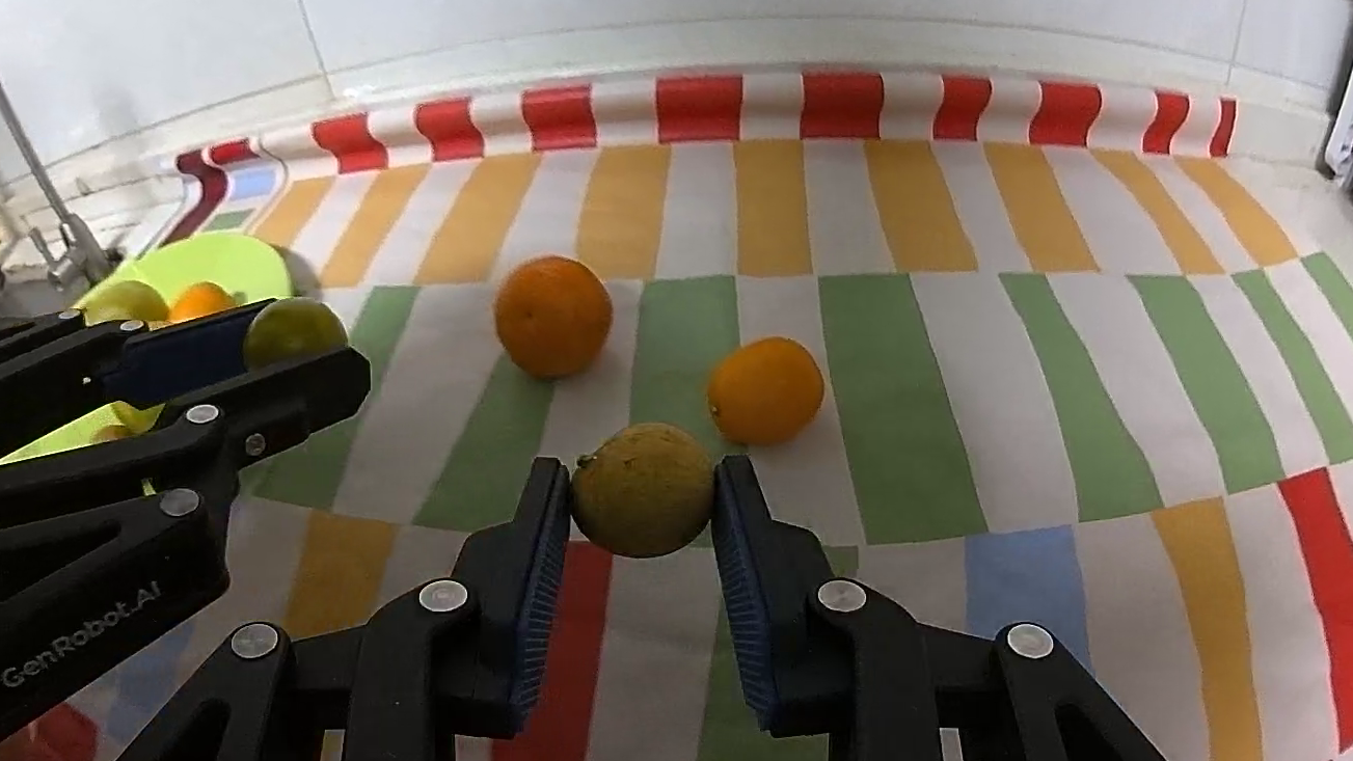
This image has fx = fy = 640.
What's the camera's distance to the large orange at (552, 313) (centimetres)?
20.7 cm
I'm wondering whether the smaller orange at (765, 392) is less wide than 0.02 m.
no
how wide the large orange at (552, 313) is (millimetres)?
41 mm
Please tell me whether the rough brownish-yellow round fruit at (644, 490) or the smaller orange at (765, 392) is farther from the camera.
the smaller orange
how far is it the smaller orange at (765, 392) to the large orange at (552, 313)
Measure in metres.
0.073 m
